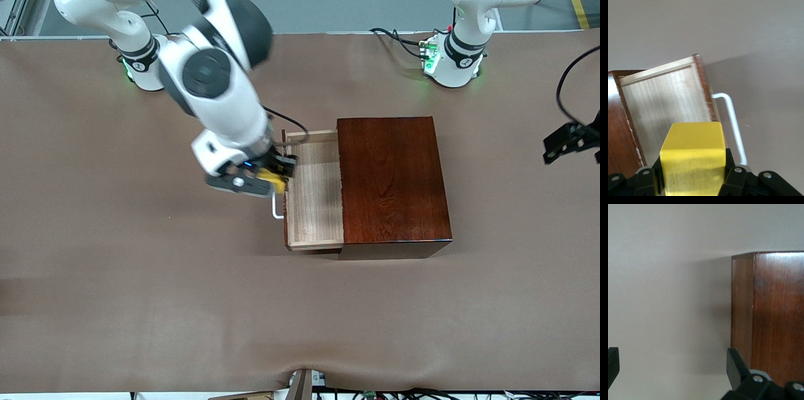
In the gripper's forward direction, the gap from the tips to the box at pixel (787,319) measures 0.222 m.
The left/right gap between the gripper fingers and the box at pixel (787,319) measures 0.228 m to the right.
